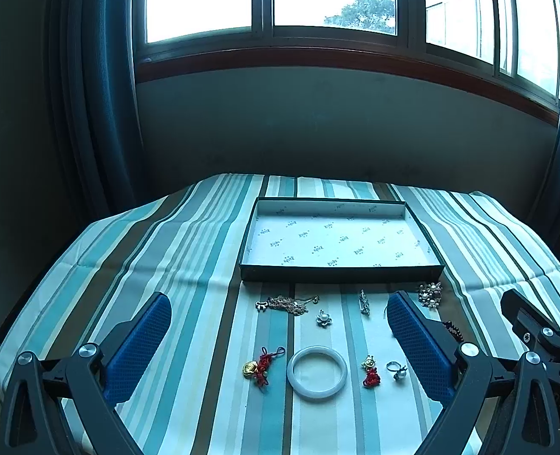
- Camera distance of the spot at pixel (123, 68)? Report lengths in metres. Number only.
= 0.667
- Camera distance of the spot at pixel (284, 111)? Report lengths in metres. Number only.
= 0.856
- Camera distance of the spot at pixel (273, 410)? Report lengths in metres. Number only.
= 0.232
- Camera distance of the spot at pixel (92, 85)? Report lengths in metres. Number only.
= 0.579
- Camera distance of the spot at pixel (251, 261)? Report lengths in metres. Number only.
= 0.432
- Camera distance of the spot at pixel (135, 285)? Report lengths in metres. Number only.
= 0.377
